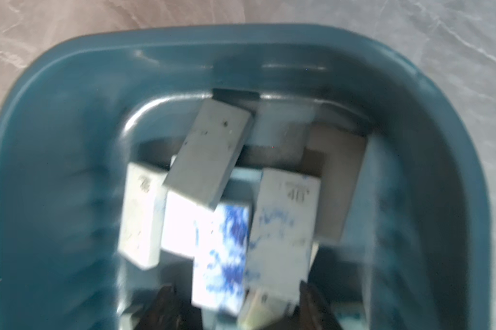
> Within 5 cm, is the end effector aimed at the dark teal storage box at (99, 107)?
no
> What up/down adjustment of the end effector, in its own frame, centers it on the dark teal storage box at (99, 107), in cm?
2.5 up
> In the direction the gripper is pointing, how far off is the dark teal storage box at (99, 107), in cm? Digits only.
7.4
